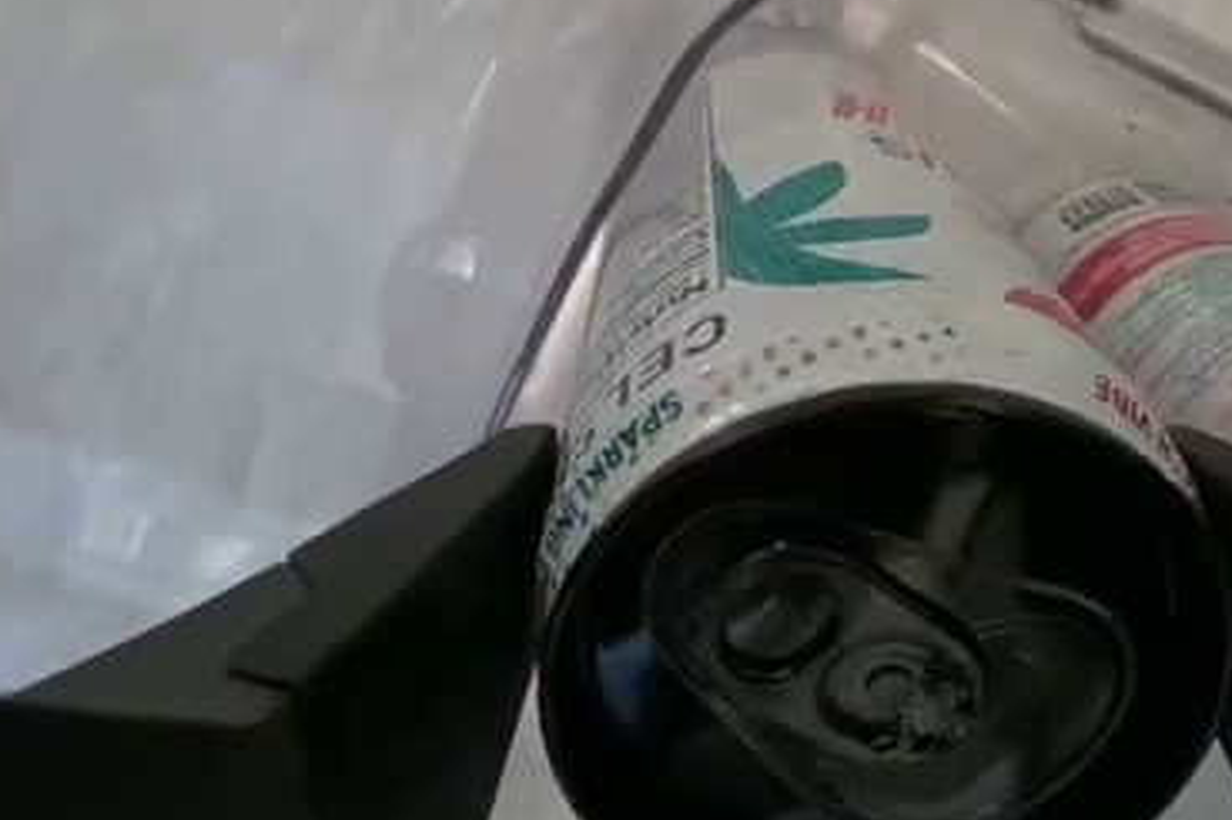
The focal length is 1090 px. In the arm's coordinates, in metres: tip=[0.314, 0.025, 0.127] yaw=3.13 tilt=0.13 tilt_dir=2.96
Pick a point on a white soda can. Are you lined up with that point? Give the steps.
White soda can: pixel (885, 530)
Spot straight below the gripper: (871, 480)
Error right in the image ~ -0.004 m
Error up in the image ~ 0.011 m (as if seen from straight overhead; perspective puts the point's pixel below the landing spot)
Image right, in the arm's axes = (cos(yaw), sin(yaw)) = (cos(3.13), sin(3.13)) = (-1.000, 0.012)
Image up, in the arm's axes = (-sin(yaw), cos(yaw)) = (-0.012, -1.000)
Move = error right * image right + error up * image up = -0.004 * (-1.000, 0.012) + 0.011 * (-0.012, -1.000) = (0.004, -0.011) m
New position = tip + move = (0.314, 0.025) + (0.004, -0.011) = (0.318, 0.014) m
Length of the move = sqrt(0.004**2 + (-0.011)**2) = 0.012 m
Lined up (within 0.02 m)? 0.012 < 0.02, so yes
